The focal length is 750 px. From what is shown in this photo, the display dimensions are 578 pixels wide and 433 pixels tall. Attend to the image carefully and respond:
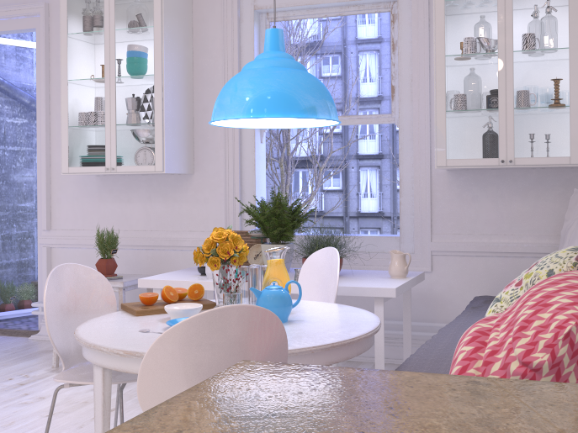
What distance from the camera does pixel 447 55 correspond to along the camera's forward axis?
424cm

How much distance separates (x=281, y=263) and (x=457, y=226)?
197 centimetres

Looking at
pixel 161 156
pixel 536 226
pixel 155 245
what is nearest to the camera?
pixel 536 226

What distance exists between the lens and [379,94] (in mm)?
4958

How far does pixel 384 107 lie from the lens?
195 inches

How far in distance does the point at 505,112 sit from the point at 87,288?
2.44 metres

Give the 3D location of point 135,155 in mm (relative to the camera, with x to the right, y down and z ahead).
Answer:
(-1027, -407, 5040)

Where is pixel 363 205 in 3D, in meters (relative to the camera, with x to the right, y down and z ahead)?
(0.83, -0.12, 8.34)

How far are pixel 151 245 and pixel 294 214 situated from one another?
1.37 meters

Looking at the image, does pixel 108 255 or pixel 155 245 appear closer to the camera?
pixel 108 255

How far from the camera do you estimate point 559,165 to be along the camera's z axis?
405 centimetres

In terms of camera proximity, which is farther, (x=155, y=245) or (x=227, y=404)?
(x=155, y=245)

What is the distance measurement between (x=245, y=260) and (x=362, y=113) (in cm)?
219

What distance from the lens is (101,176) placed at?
5.62 meters

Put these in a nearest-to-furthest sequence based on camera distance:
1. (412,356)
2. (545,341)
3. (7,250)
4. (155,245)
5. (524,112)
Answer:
(545,341) → (412,356) → (524,112) → (155,245) → (7,250)

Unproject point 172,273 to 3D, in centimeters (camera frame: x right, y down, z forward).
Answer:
(-70, 34, 458)

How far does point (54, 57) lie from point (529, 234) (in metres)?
3.72

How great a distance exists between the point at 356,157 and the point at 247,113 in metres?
5.48

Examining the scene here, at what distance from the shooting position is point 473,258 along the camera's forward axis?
463cm

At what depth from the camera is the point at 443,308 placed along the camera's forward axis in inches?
186

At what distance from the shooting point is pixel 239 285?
308 centimetres

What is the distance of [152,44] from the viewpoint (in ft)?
16.3

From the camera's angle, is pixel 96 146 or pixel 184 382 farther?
pixel 96 146
